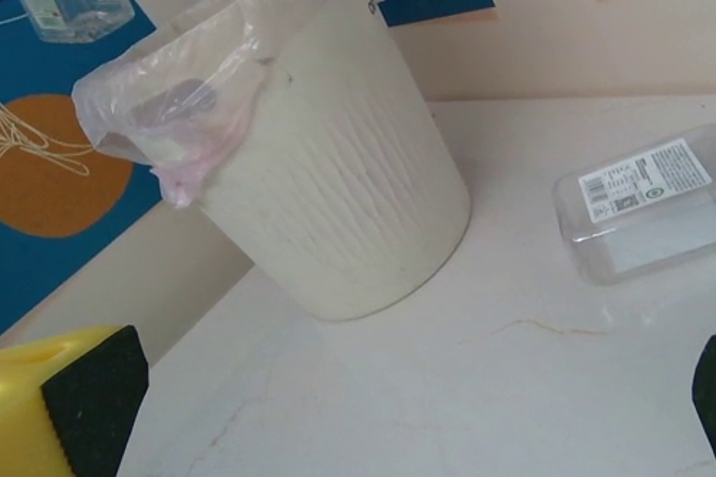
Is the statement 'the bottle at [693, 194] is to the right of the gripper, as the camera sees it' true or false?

true

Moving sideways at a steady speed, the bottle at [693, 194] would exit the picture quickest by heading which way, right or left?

right

